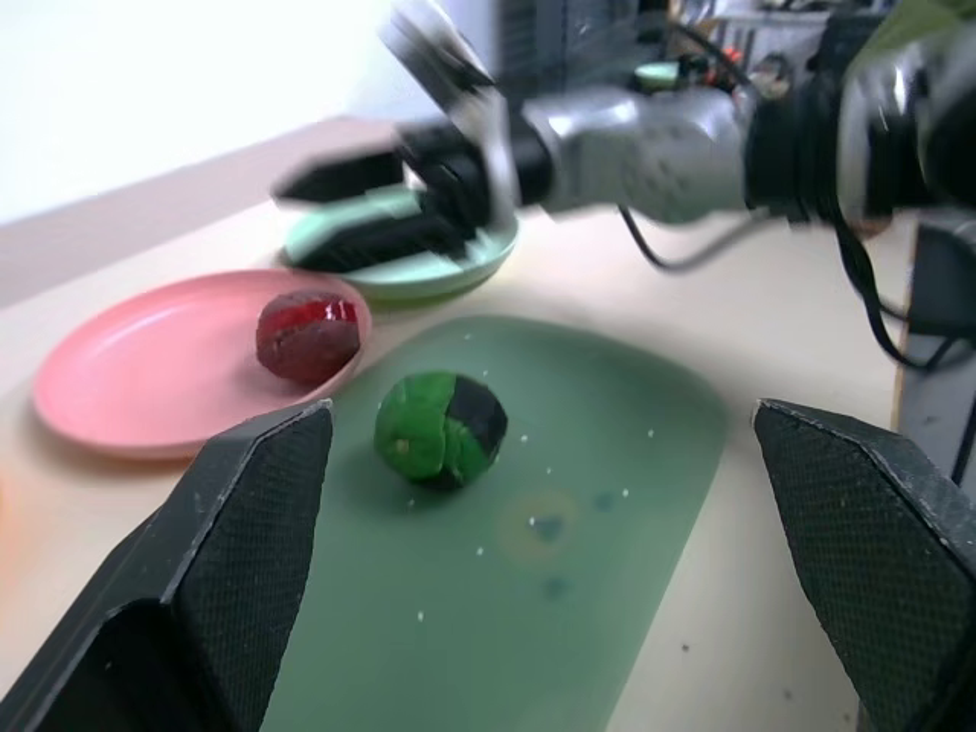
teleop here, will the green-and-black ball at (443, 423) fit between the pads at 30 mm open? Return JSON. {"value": false}
